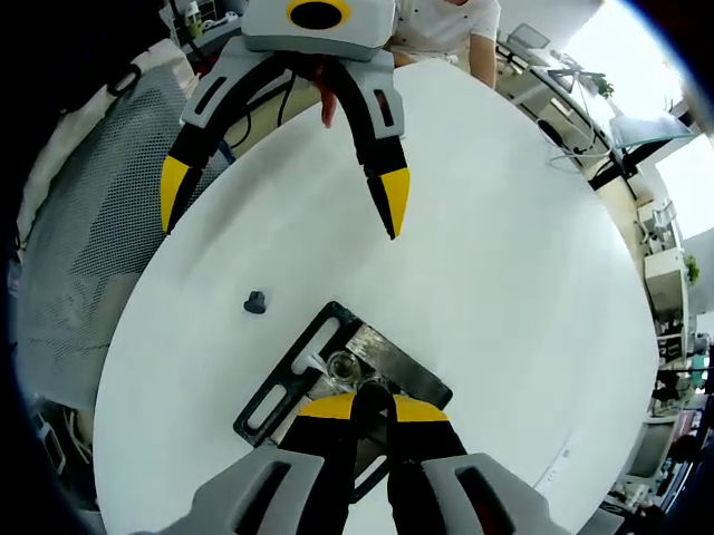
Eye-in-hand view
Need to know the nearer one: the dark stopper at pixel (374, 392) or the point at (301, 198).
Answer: I'd say the dark stopper at pixel (374, 392).
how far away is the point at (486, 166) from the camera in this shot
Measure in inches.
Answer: It's roughly 9.9 in from the lens.
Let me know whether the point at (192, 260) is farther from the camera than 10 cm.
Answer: Yes.
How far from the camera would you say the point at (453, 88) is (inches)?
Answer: Roughly 11.3 in from the viewpoint.
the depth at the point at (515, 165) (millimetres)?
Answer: Maybe 265 mm.
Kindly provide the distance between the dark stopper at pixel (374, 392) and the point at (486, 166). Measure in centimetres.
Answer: 29.1 cm
